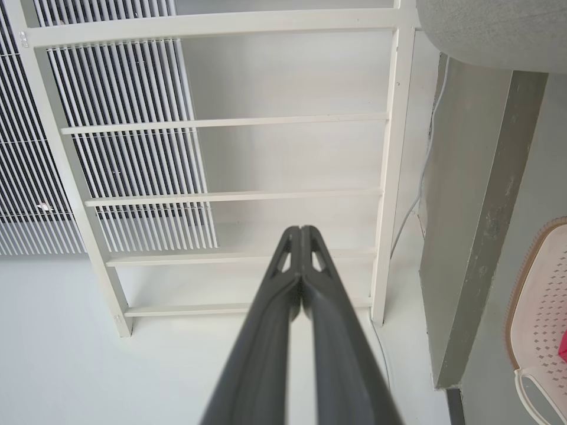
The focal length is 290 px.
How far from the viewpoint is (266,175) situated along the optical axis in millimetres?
990

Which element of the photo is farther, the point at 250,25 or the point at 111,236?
the point at 111,236

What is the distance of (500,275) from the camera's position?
0.655 metres

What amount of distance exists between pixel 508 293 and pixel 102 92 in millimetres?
1082

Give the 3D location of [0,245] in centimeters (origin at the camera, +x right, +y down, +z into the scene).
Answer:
(-107.9, 12.7, 108.2)

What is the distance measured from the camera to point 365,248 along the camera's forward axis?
825mm

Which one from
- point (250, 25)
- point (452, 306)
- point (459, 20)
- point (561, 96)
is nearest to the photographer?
point (459, 20)

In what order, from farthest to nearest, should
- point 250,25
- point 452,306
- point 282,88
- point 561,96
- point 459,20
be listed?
1. point 282,88
2. point 452,306
3. point 250,25
4. point 561,96
5. point 459,20

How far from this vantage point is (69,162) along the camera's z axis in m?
0.736

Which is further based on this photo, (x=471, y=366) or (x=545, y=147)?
(x=471, y=366)

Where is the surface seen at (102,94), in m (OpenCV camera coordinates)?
(-0.447, -0.293, 0.711)

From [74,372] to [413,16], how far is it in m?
1.381

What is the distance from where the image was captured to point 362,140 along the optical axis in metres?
0.933

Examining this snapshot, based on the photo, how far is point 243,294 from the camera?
3.182ft

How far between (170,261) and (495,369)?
918 mm

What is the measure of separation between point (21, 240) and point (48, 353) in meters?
0.432

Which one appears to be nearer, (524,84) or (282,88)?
(524,84)

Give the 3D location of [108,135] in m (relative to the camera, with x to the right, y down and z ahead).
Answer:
(-0.456, -0.202, 0.755)

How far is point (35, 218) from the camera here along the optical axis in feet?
3.362

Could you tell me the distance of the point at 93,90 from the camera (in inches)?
27.78

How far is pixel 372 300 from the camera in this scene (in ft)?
2.917

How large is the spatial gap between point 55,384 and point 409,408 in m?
1.115

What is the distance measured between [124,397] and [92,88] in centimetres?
91.0
